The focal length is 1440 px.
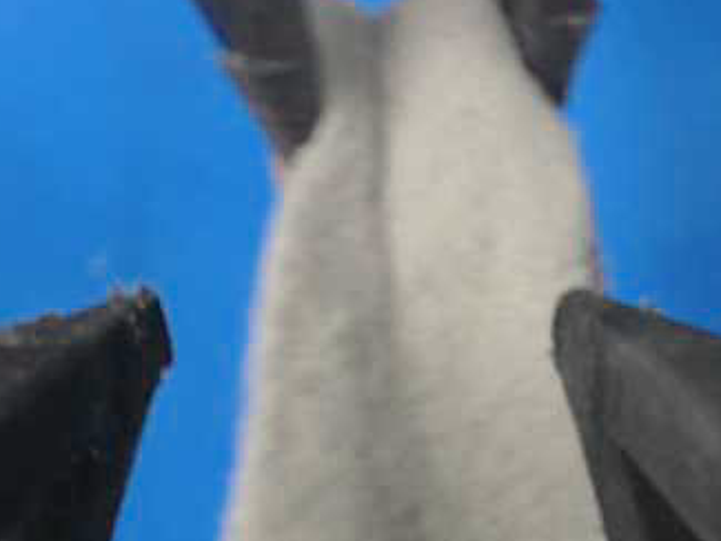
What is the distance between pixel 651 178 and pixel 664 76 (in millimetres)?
37

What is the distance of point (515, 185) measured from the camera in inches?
8.66

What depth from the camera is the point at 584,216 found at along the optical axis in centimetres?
21.8

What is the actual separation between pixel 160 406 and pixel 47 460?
9.75 inches

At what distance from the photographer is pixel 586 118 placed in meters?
0.41

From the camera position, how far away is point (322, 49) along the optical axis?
24.0cm

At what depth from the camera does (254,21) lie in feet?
0.73

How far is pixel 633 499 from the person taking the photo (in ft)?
0.45

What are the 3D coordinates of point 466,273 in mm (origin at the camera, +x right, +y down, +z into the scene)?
(16, 0, 216)

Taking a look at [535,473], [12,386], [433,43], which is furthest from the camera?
[433,43]

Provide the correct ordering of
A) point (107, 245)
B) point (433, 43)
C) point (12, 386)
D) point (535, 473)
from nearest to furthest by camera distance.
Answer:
point (12, 386) < point (535, 473) < point (433, 43) < point (107, 245)

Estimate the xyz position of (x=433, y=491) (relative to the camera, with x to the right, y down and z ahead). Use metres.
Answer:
(0.010, 0.031, 0.201)

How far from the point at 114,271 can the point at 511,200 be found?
7.52 inches

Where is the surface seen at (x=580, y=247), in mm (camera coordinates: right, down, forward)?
(33, -3, 214)

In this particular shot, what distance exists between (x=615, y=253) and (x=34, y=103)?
0.17m

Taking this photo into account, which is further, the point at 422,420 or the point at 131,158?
the point at 131,158

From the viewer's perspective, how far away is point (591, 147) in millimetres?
402

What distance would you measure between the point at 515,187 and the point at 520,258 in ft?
0.04

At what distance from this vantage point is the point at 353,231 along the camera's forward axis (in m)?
0.22

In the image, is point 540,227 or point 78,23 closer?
point 540,227

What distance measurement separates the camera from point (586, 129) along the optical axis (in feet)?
1.33

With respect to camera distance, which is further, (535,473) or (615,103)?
(615,103)

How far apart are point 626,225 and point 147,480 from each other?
0.469 ft
